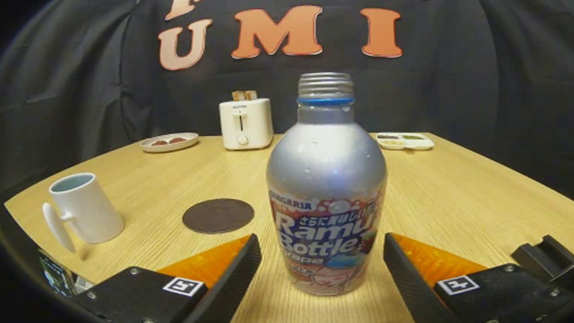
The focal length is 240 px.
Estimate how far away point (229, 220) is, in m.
0.269
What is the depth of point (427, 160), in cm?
48.4
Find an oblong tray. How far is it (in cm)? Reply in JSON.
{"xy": [403, 140], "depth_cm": 59.5}
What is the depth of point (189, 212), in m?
0.280
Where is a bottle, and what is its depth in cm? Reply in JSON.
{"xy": [325, 175], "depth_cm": 10.6}
